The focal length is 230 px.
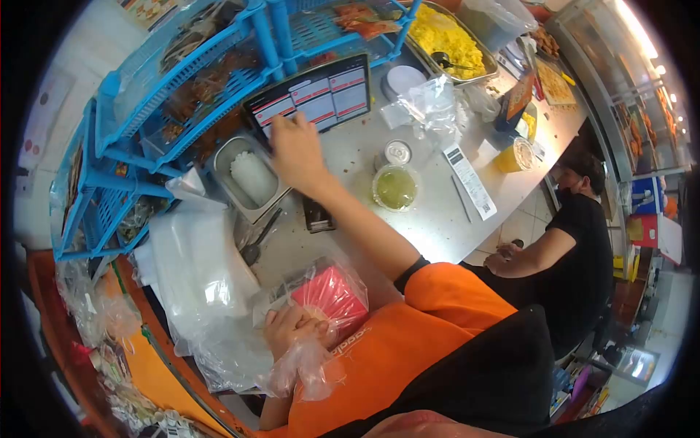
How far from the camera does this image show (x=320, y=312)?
31.6 centimetres

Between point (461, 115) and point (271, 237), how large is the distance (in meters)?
0.579

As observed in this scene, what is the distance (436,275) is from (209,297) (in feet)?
1.468

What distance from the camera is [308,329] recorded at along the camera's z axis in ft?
0.900

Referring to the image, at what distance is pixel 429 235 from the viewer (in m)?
0.499

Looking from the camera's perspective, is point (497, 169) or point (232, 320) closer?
point (232, 320)

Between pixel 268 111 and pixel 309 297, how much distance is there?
0.333m

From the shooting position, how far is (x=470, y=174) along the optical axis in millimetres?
511

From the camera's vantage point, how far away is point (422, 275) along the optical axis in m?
0.310

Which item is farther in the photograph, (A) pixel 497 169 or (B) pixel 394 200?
(A) pixel 497 169

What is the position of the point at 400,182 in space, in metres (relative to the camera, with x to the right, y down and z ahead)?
(0.076, -0.067, 0.394)

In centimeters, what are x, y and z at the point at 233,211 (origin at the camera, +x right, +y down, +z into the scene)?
(-24.8, -1.7, 39.7)

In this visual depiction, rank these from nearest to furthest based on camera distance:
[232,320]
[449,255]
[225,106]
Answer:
[225,106] → [232,320] → [449,255]

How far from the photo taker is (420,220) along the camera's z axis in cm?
50.0

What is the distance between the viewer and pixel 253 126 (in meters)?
0.371

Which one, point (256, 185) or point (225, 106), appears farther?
point (256, 185)

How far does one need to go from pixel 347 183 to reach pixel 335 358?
0.350 m

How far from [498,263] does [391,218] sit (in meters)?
0.655

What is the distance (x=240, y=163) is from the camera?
42.8cm

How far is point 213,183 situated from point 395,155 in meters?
0.390

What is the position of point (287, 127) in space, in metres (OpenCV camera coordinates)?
(-0.107, -0.139, 0.306)

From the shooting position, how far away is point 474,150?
0.518m

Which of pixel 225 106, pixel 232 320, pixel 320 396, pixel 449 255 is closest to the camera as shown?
pixel 320 396
